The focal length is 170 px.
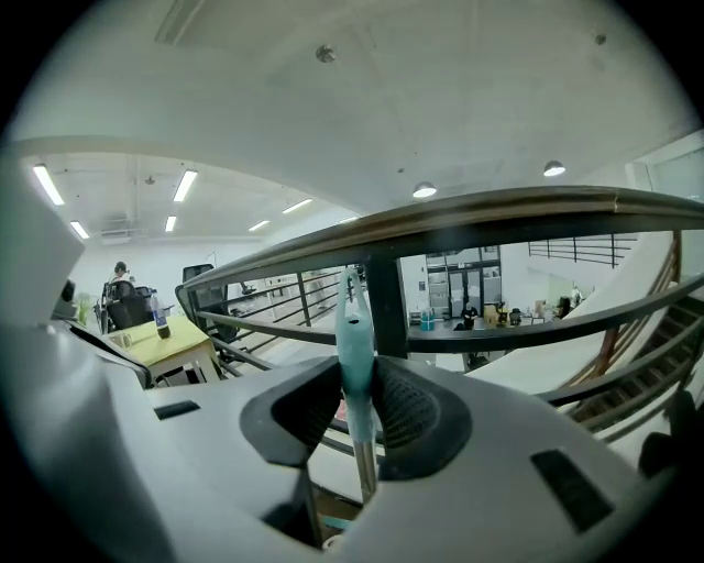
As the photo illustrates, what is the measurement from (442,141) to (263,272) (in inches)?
166.29

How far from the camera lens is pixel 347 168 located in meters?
2.942

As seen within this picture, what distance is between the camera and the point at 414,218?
234mm

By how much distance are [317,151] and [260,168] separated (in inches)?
42.14

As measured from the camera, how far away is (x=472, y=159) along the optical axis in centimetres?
314.8

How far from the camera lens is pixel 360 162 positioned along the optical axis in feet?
10.298

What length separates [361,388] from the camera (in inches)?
3.81

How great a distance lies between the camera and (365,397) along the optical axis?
9.7 centimetres

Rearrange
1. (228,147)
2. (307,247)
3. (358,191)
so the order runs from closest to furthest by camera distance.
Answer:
(307,247) → (228,147) → (358,191)

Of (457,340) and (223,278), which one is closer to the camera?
(457,340)

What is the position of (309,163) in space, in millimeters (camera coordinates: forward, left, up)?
(2221, 712, 1762)

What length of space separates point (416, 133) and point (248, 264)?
149.91 inches

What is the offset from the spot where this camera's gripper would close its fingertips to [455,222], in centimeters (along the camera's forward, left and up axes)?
(10.2, -14.8, 13.0)

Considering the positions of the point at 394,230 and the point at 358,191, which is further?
the point at 358,191

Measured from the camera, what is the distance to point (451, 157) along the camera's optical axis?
3.158 metres

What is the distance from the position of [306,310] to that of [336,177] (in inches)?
94.62

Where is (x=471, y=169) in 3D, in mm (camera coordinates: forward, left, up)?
(3522, -3153, 2939)

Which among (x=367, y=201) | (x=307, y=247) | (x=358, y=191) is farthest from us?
(x=367, y=201)

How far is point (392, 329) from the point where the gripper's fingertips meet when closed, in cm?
20.3

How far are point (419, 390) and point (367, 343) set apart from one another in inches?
1.59

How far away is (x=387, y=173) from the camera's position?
3632mm

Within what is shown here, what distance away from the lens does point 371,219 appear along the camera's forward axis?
265 mm

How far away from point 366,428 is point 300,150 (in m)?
2.862

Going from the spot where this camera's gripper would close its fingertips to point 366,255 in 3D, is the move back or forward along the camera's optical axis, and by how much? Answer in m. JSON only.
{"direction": "forward", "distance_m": 0.179}

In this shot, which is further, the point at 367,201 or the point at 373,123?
the point at 367,201

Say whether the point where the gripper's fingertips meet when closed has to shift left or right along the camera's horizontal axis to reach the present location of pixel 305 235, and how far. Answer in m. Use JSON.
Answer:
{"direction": "left", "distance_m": 0.099}

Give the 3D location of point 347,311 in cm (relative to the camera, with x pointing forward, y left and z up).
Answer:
(10.1, 0.5, -2.1)
